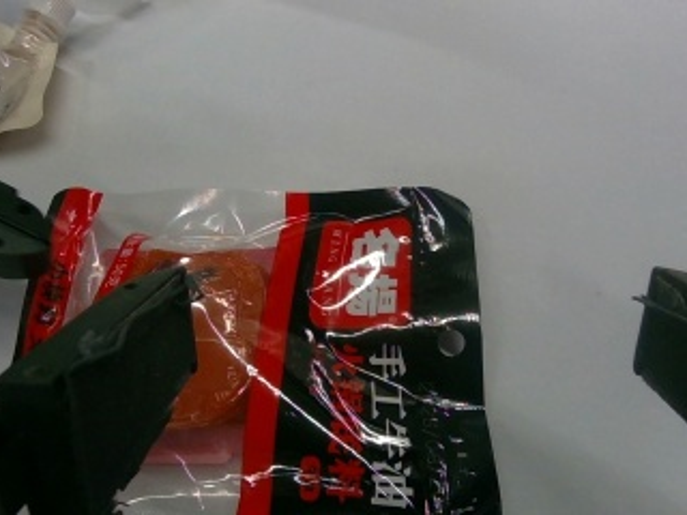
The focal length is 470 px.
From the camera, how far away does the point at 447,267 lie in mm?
154

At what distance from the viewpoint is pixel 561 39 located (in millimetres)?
225

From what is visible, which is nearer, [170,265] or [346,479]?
[346,479]

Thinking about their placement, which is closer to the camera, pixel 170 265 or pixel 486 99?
pixel 170 265

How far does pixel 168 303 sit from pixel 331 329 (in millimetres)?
71

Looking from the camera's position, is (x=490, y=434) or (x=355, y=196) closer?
(x=490, y=434)

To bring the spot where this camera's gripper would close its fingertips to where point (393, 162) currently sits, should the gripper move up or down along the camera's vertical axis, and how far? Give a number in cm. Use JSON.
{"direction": "up", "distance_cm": 4.7}

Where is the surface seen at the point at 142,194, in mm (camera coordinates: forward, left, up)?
(203, 85, 27)

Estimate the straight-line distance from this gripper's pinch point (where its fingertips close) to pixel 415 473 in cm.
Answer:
5.2

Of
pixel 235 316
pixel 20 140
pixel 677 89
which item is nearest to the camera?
pixel 235 316

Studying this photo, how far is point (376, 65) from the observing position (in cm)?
23.1

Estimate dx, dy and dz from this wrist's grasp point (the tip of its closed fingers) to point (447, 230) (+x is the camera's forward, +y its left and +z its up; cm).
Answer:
(5.0, -2.1, 1.6)

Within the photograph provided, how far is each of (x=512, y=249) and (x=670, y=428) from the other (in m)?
0.073

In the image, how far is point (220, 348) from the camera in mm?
142

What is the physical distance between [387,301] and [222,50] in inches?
7.10

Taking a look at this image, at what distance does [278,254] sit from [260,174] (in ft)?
0.178

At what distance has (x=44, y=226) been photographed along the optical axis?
0.144 m

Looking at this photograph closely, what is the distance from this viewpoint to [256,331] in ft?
0.476

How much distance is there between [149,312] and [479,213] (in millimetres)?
132

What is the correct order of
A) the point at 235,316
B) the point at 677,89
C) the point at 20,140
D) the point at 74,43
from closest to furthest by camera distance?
the point at 235,316
the point at 677,89
the point at 20,140
the point at 74,43

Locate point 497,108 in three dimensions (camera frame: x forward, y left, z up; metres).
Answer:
(0.205, -0.069, 0.067)

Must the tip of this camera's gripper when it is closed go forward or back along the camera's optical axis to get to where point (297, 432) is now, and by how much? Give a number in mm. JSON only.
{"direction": "forward", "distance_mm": 18}

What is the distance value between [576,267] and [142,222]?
6.44 inches

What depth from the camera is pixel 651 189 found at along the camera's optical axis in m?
0.172

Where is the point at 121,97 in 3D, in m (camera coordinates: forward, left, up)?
(0.241, 0.112, 0.081)

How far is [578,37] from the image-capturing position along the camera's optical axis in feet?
0.737

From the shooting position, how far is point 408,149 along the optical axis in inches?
7.80
